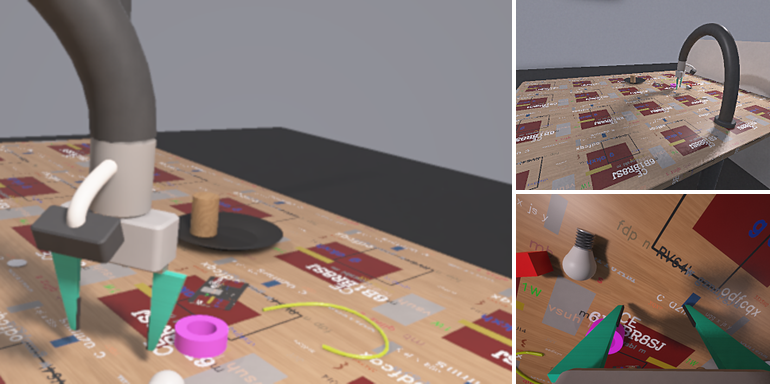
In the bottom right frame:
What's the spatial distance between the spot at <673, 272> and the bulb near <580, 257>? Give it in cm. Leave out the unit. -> 10.5
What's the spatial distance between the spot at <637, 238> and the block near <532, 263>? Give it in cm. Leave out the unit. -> 11.1
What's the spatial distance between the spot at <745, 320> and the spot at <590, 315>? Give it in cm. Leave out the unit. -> 23.9
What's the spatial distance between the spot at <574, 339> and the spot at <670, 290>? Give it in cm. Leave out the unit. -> 17.8
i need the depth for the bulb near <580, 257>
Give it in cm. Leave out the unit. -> 11.0
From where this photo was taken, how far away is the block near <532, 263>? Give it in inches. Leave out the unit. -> 4.6
